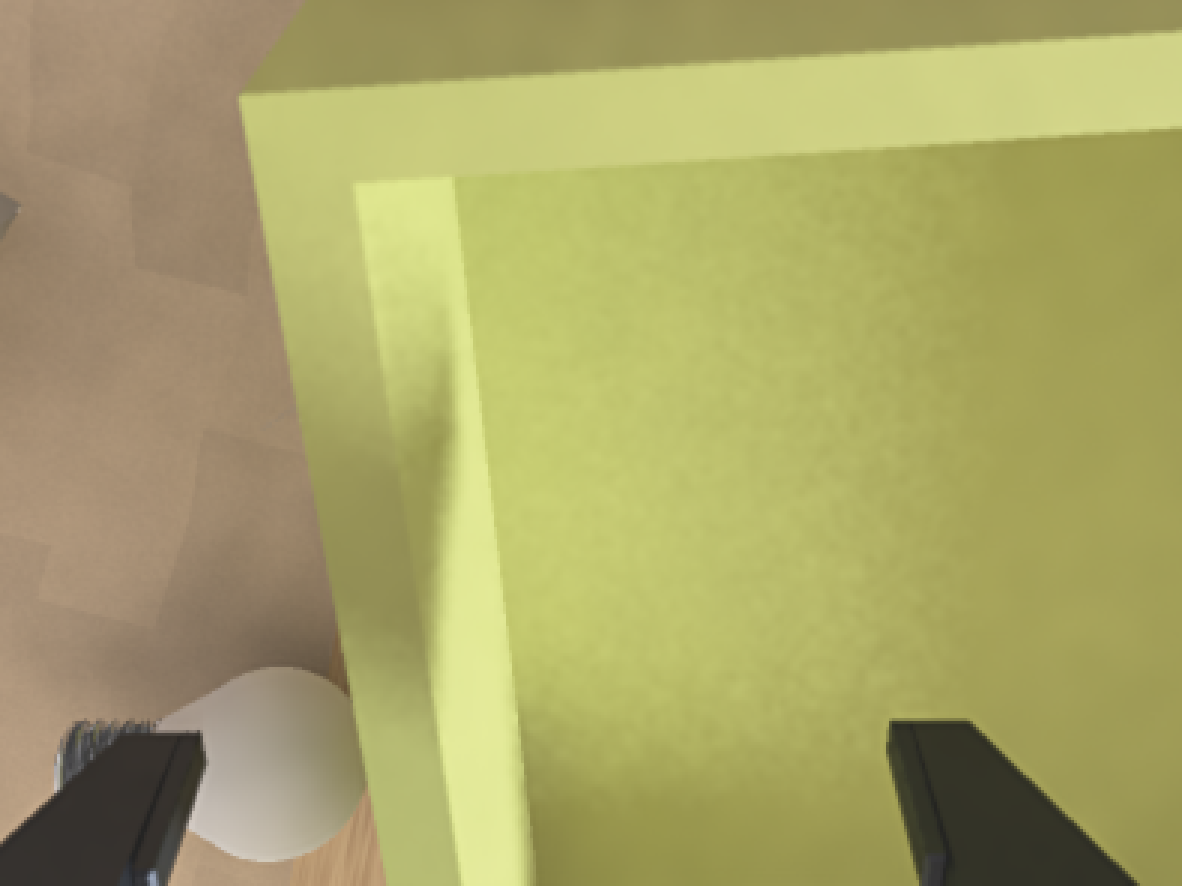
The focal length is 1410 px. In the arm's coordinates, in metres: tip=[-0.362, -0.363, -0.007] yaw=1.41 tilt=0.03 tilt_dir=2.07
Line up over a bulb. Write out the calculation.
Bulb: pixel (255, 761)
Going straight down, the gripper lands at: (550, 513)
Gap right in the image ~ -0.043 m
Gap up in the image ~ -0.026 m
Image right, in the arm's axes = (cos(yaw), sin(yaw)) = (cos(1.41), sin(1.41)) = (0.160, 0.987)
Image up, in the arm's axes = (-sin(yaw), cos(yaw)) = (-0.987, 0.160)
Move = gap right * image right + gap up * image up = -0.043 * (0.160, 0.987) + (-0.026) * (-0.987, 0.160) = (0.019, -0.047) m
Target = tip + move = (-0.362, -0.363) + (0.019, -0.047) = (-0.343, -0.410) m
Length of the move = sqrt(0.019**2 + (-0.047)**2) = 0.051 m
Lined up before the move (within 0.02 m)? 0.051 >= 0.02, so no
